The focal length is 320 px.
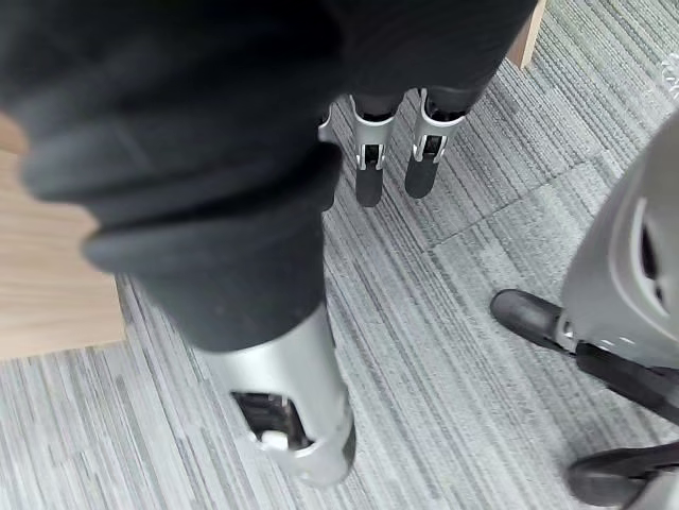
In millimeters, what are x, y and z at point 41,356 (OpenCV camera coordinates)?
(-904, 282, 1010)

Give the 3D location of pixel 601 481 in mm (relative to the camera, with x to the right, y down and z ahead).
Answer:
(378, 298, 436)

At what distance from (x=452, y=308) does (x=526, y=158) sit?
269 millimetres

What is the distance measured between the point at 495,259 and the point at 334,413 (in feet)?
1.739

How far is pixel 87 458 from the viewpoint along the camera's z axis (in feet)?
2.989

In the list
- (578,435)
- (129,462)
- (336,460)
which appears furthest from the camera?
(129,462)

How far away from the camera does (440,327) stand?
1.810 ft

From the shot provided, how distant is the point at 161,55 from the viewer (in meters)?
0.036

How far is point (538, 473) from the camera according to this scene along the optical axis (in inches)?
19.47

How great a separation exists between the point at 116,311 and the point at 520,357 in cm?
84.4

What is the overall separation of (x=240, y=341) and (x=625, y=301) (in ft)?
0.480

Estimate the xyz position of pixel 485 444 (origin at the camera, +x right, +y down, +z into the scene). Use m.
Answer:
(0.255, 0.289, 0.522)

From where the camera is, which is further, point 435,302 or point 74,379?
point 74,379

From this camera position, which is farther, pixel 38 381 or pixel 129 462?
pixel 38 381

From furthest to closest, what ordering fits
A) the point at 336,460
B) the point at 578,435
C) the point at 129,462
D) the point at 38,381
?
1. the point at 38,381
2. the point at 129,462
3. the point at 578,435
4. the point at 336,460

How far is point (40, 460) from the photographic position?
39.56 inches

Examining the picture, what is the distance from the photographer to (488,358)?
0.524m

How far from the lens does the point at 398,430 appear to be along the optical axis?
0.573 meters

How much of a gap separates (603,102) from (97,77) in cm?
67.1

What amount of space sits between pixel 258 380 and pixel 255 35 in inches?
2.11

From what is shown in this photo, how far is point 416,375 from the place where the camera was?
564mm

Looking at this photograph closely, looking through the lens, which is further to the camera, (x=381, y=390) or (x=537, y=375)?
(x=381, y=390)

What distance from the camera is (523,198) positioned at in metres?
0.514
